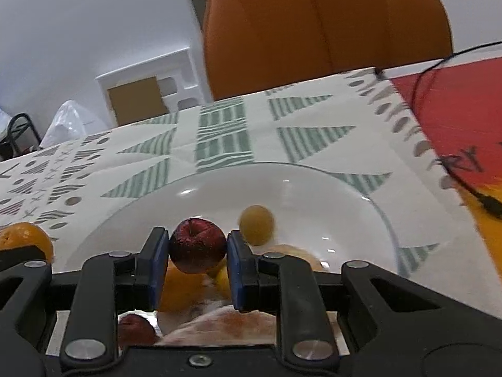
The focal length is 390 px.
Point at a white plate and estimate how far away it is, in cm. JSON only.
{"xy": [323, 215], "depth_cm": 23.2}
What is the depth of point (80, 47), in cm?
171.5
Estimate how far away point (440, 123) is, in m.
0.317
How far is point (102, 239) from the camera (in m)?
0.266
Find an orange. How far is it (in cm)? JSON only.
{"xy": [23, 234], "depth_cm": 20.1}
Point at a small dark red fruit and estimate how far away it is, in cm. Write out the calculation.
Location: (196, 243)
Edge pixels: (197, 217), (197, 273)
Size in the image = 273 - 217 = 56 px
Real size: about 1.9 cm
Distance = focal length * real size / size in the image = 390 * 1.9 / 56 = 13.2 cm
